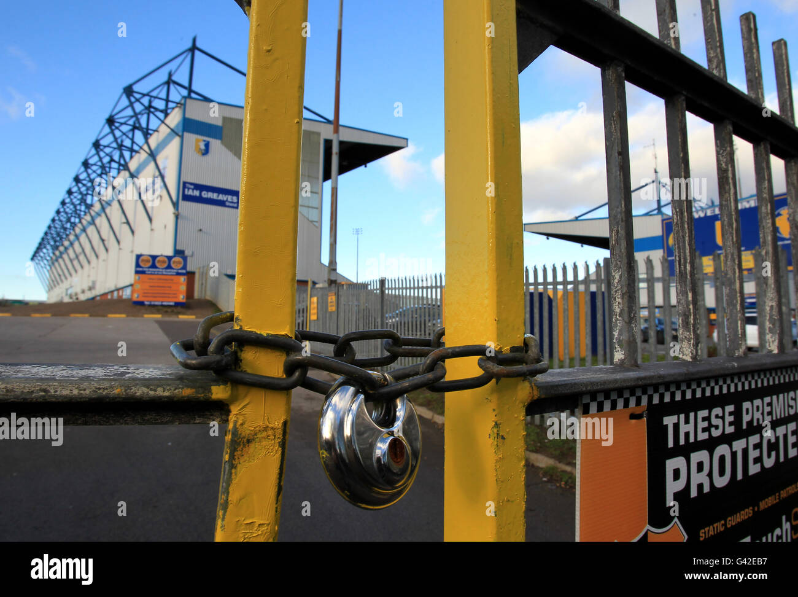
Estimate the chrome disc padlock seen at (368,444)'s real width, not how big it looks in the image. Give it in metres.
0.068 m
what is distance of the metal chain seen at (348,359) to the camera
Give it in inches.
14.9 in
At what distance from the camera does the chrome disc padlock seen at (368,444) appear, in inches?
13.5 in
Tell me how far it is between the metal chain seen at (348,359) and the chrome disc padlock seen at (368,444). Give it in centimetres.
6.5 cm
